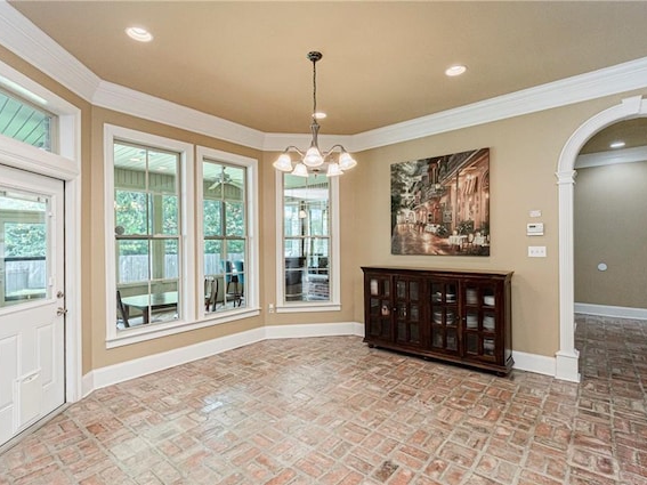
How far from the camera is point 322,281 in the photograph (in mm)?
5619

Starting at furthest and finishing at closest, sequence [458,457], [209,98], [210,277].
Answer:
[210,277]
[209,98]
[458,457]

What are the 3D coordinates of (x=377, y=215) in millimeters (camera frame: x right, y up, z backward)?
(839, 423, -5349)

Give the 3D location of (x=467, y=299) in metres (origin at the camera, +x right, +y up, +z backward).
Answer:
(1.67, -0.66, -3.97)

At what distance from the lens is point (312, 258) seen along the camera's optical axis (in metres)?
5.62

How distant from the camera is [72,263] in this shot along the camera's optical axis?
11.1 ft

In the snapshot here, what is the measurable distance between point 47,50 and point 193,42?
46.9 inches

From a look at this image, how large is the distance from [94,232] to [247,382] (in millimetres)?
2248

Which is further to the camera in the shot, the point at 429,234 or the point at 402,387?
the point at 429,234

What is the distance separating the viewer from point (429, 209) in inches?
186

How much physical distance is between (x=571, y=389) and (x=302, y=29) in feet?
13.6

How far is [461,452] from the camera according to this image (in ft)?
7.99

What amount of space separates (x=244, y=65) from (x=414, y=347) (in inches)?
147

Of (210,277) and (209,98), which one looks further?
(210,277)

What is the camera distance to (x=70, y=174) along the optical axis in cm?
330

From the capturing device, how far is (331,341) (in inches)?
204

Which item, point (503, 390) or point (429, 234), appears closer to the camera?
point (503, 390)

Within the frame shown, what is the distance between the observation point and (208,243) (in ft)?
15.8

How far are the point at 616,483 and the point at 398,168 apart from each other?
3996mm

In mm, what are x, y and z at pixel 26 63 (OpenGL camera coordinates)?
(-2342, 1417, -2815)

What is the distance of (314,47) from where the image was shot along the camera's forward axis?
296cm

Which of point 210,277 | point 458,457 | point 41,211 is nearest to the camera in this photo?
point 458,457

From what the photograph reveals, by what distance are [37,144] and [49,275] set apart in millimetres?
1176
